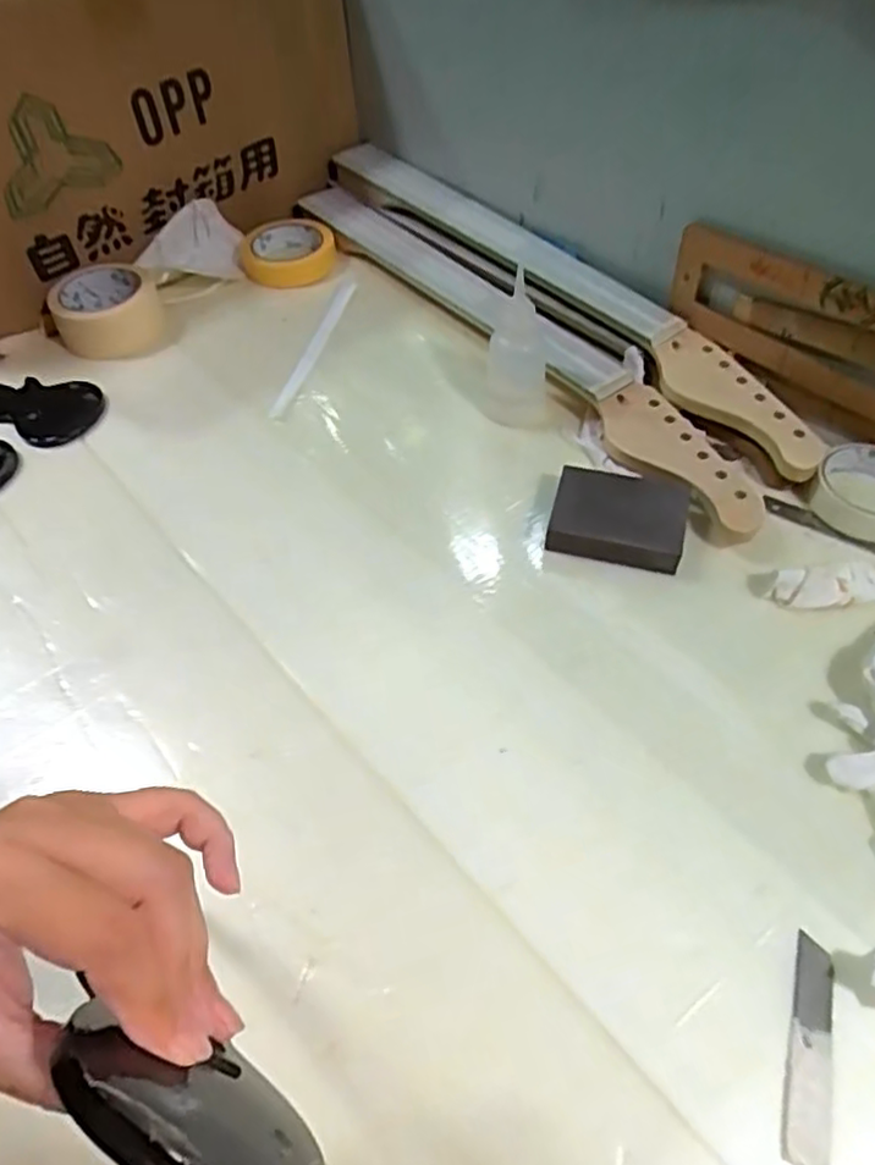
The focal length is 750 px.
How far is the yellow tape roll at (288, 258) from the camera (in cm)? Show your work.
Edges: (239, 253), (336, 253)
Actual span ≈ 10.7 cm
Span in the image = 336 - 239 = 97 px
Distance = focal length * actual span / span in the image = 750 * 10.7 / 97 = 82.7 cm
